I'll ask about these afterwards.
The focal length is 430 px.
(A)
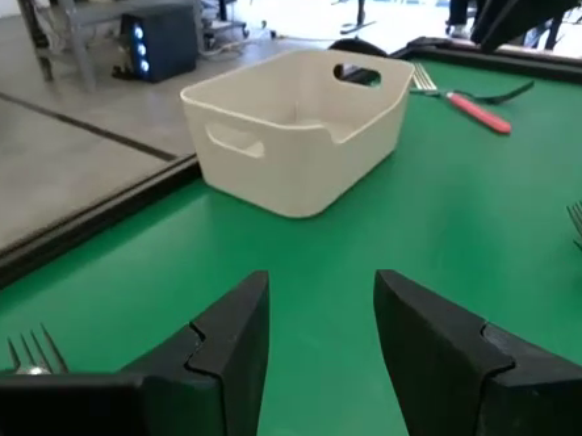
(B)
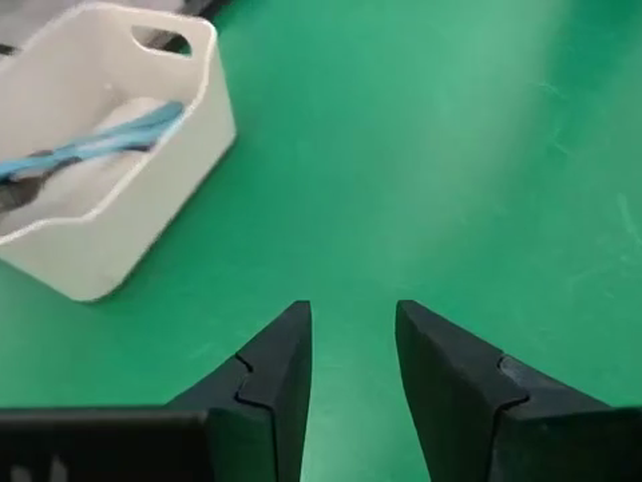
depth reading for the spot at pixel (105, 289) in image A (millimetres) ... 279
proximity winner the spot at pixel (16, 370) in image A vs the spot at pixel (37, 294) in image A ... spot at pixel (16, 370) in image A
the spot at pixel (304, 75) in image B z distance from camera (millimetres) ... 374
